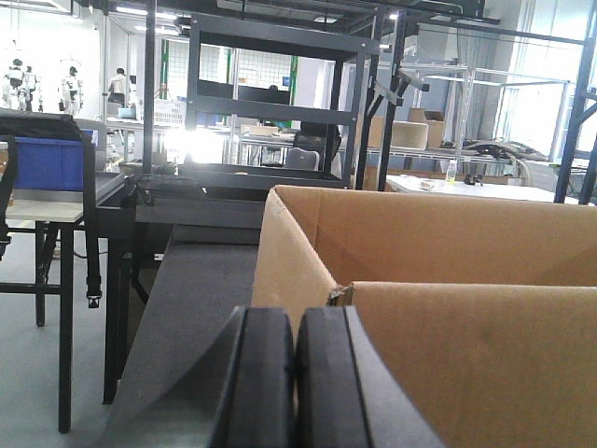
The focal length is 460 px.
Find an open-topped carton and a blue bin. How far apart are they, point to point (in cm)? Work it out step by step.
Open-topped carton: at (466, 354), depth ~ 23.9 cm
Blue bin: at (47, 159), depth ~ 151.1 cm
Offset in the image plane ~ 89.7 cm
Depth offset = 151.1 - 23.9 = 127.2 cm
Distance = sqrt(offset in the image plane**2 + depth offset**2) = sqrt(89.7**2 + 127.2**2) = 155.6 cm
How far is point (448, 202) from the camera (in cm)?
51.0
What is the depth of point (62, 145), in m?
1.516
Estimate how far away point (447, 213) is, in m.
0.512
